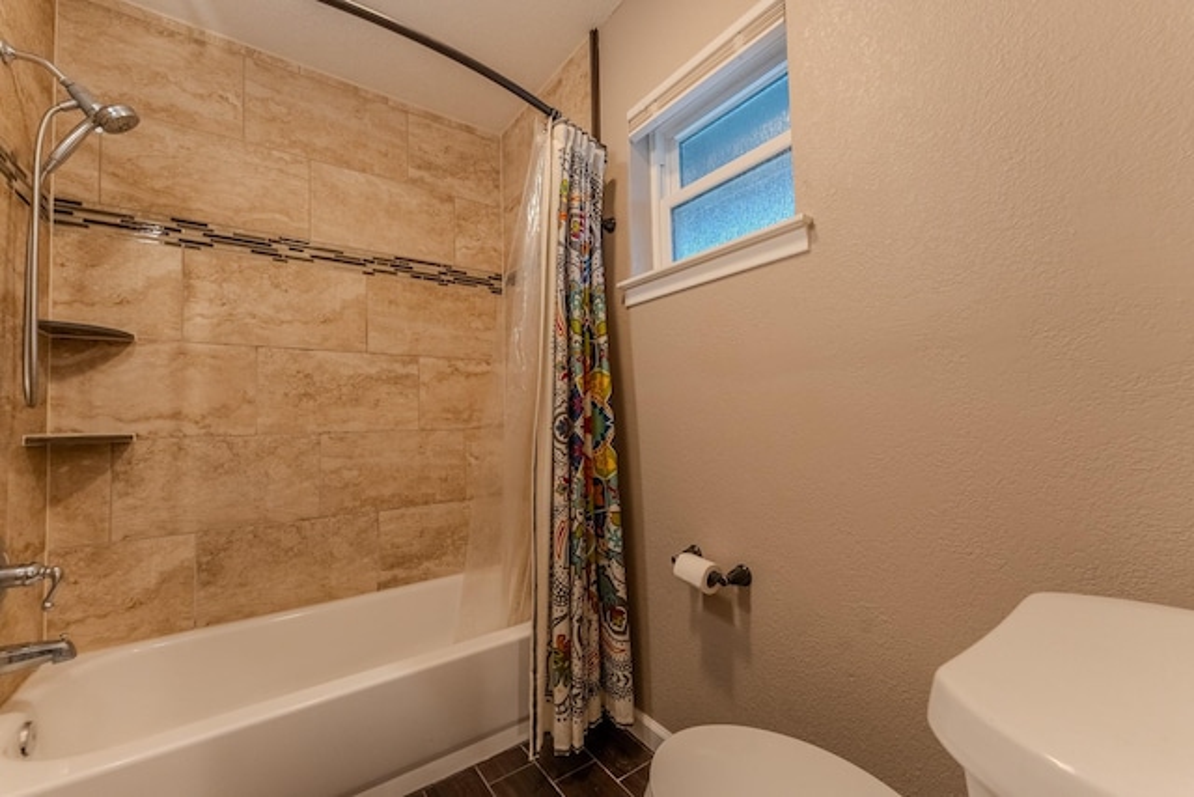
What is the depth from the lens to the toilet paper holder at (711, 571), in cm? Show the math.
Edge pixels: (674, 555), (750, 586)
True span parallel to the image plane: about 20.6 cm
Apparent span = sqrt((750 - 674)^2 + (586 - 555)^2) = 82 px
Focal length: about 450 px
Depth = focal length * true span / apparent span = 450 * 20.6 / 82 = 113.0 cm
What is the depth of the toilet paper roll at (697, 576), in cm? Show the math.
Edge pixels: (674, 559), (722, 587)
True span parallel to the image plane: about 14.0 cm
Apparent span = sqrt((722 - 674)^2 + (587 - 559)^2) = 56 px
Depth = focal length * true span / apparent span = 450 * 14.0 / 56 = 112.5 cm
